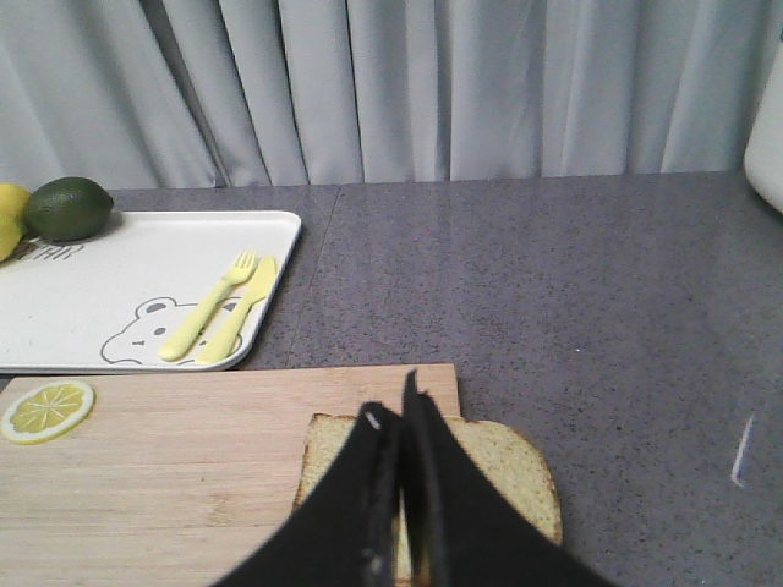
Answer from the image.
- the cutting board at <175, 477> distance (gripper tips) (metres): 0.298
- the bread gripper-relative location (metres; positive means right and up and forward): [0.064, -0.145, 0.190]
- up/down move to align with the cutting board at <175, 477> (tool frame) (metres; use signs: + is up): -0.171
